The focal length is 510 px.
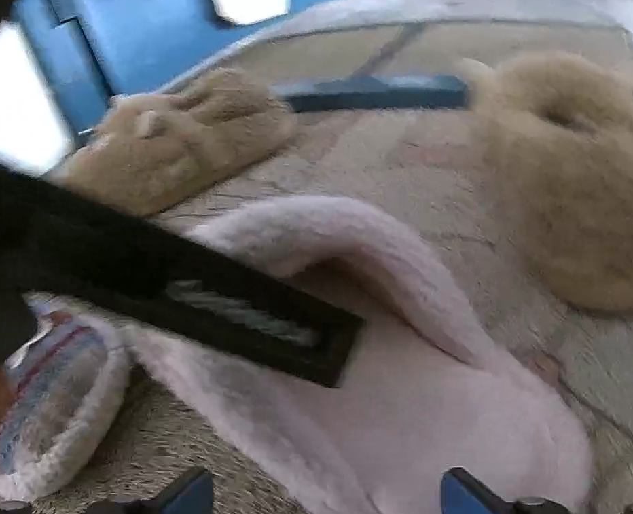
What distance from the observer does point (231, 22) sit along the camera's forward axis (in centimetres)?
99.8

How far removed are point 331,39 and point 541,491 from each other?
1073 mm

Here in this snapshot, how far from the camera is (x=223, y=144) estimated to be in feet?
1.45

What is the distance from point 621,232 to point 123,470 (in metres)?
0.27

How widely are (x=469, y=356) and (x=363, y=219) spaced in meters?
0.07

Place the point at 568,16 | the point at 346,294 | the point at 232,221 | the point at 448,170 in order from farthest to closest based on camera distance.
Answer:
the point at 568,16 > the point at 448,170 > the point at 346,294 > the point at 232,221

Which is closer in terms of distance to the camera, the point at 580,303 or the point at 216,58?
the point at 580,303

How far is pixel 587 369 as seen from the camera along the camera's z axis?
0.688ft

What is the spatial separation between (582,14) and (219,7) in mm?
783

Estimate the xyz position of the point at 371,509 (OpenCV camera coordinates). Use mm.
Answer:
(20, 88, 163)

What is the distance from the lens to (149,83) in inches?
34.28

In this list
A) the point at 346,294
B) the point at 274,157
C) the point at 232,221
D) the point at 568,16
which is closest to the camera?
the point at 232,221

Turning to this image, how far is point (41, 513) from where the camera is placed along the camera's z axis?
22.1 cm

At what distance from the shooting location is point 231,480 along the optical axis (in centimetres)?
21.4

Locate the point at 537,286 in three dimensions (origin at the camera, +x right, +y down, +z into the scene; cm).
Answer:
(12.0, 1.3, 26.0)

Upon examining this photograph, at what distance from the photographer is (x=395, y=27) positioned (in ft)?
3.38

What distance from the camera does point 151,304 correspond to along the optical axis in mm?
95

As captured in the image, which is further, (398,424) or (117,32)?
(117,32)

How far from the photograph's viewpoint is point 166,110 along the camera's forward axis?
0.43 meters

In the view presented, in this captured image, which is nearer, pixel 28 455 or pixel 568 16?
pixel 28 455

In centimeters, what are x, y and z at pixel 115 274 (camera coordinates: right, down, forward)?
(-3.7, 0.2, 9.0)

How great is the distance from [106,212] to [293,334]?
0.162ft

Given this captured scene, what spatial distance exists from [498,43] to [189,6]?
579 mm
